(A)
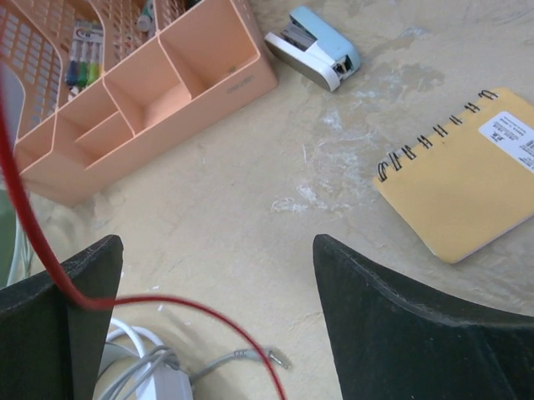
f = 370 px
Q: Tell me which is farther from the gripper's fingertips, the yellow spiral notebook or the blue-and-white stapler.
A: The blue-and-white stapler
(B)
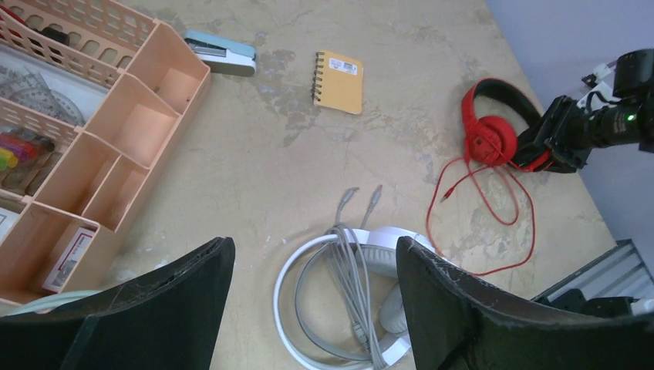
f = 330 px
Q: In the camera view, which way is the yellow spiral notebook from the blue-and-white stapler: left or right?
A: Right
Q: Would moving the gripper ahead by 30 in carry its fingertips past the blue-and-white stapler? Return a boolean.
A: True
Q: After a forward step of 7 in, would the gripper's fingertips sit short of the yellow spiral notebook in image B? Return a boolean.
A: True
